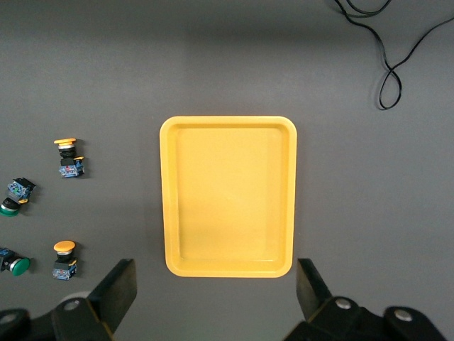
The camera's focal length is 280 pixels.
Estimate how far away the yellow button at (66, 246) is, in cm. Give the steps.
Actual span ~ 4.2 cm
Edges: (54, 246), (74, 246)
Span in pixels = 74 - 54 = 20 px
Distance = focal length * actual span / span in pixels = 280 * 4.2 / 20 = 58.8 cm
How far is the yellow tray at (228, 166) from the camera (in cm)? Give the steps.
Actual span ~ 33.2 cm
Edges: (228, 116), (228, 276)
Span in pixels = 276 - 116 = 160 px
Distance = focal length * actual span / span in pixels = 280 * 33.2 / 160 = 58.1 cm
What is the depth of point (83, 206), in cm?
59.8
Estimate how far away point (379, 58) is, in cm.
52.6
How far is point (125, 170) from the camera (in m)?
0.58
